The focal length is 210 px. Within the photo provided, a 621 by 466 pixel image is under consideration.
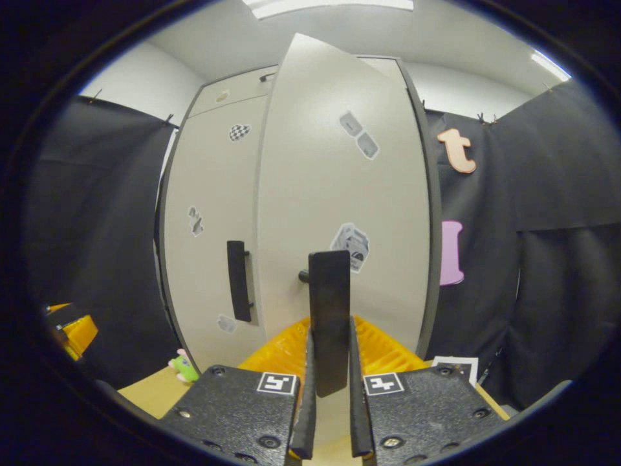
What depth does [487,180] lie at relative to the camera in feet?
2.270

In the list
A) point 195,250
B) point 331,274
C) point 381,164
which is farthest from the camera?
point 195,250

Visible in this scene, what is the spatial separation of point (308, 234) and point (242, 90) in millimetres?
396

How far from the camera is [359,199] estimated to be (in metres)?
0.282

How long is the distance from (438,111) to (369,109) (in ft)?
2.919

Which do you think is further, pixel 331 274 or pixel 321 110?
pixel 321 110

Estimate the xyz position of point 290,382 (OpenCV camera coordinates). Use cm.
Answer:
(-1.0, 6.4, 5.9)

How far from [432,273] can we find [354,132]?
274 mm

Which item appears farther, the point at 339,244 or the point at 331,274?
the point at 339,244

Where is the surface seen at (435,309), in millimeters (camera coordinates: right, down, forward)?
(189, 133, 258)

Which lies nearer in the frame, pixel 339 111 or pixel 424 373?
pixel 424 373

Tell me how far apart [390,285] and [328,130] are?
28.6 centimetres

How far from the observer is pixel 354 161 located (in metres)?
0.287

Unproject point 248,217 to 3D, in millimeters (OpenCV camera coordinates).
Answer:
(-100, -28, 324)

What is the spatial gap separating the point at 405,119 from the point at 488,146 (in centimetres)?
90.9

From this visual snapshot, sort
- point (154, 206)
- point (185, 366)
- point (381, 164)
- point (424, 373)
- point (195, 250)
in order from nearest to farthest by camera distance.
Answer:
point (424, 373) < point (381, 164) < point (195, 250) < point (185, 366) < point (154, 206)

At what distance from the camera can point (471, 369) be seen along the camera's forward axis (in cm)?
37.3

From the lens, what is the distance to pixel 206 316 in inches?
13.58

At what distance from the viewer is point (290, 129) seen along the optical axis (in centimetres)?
30.1

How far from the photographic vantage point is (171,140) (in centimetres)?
86.4

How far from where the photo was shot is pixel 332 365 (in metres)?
0.115

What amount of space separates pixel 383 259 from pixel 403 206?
0.296 feet

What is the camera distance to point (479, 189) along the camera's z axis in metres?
0.706
